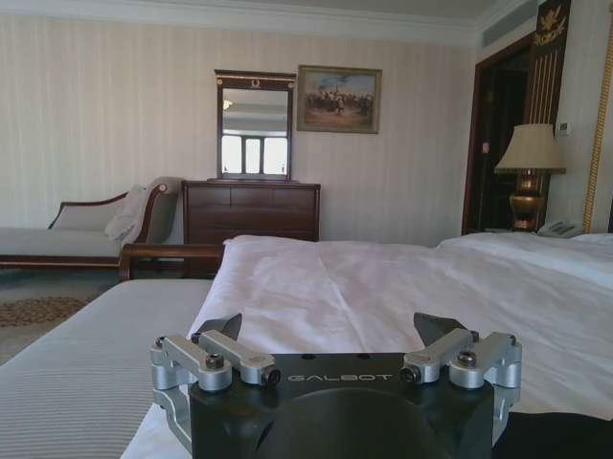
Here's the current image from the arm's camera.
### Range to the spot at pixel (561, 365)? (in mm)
616 mm

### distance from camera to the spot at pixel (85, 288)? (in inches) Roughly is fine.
115 in

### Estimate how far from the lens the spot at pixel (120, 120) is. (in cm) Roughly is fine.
343 cm

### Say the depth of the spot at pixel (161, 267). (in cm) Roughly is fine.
347 cm

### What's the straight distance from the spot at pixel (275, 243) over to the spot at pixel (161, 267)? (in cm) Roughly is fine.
226 cm

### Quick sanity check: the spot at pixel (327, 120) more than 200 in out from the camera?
No

